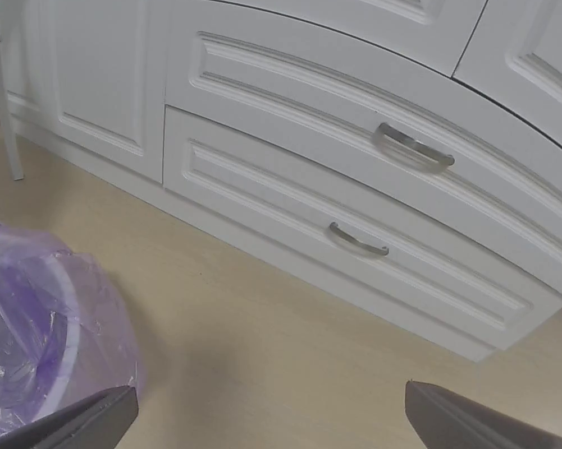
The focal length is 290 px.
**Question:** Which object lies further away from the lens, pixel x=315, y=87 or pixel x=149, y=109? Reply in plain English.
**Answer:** The farther one is pixel x=149, y=109.

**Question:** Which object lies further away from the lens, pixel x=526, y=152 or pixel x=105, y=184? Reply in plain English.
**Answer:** The farther one is pixel x=105, y=184.

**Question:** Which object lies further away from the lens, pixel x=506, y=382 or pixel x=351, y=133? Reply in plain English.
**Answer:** The farther one is pixel x=506, y=382.

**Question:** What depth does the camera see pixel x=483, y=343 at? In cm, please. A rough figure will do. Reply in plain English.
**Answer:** The depth is 51 centimetres.

